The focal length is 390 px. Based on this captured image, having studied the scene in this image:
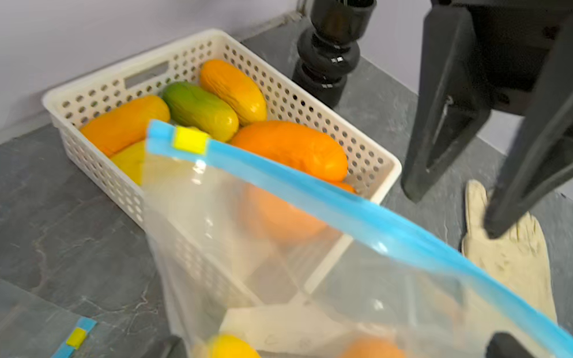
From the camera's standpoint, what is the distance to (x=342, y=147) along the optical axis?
0.526 m

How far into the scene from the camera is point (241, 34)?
74.7 cm

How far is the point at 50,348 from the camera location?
377 mm

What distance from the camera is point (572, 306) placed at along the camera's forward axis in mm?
513

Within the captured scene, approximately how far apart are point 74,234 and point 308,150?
0.267 metres

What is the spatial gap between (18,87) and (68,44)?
75mm

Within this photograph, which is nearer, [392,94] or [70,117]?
[70,117]

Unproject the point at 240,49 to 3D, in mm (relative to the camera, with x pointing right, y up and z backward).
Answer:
(-64, 179, -562)

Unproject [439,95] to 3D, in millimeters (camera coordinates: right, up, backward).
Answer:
(68, 35, -164)

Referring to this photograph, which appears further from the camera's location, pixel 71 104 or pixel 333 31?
pixel 333 31

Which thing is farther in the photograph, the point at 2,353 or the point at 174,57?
the point at 174,57

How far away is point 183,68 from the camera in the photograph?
559mm

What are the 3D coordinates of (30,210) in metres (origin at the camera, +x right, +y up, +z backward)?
(-0.267, -0.028, -0.448)

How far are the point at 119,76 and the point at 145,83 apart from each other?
45 millimetres

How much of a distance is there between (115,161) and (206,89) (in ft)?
0.567

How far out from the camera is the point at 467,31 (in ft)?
0.495

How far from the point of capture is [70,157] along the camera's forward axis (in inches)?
19.13

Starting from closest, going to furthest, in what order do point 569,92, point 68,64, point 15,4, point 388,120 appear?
point 569,92
point 15,4
point 68,64
point 388,120

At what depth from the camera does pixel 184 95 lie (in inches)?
20.61

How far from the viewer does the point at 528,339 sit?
14.5cm

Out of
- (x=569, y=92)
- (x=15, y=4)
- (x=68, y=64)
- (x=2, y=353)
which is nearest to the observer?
(x=569, y=92)

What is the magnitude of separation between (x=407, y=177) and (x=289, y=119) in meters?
0.398

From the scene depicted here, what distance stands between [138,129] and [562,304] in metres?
0.596
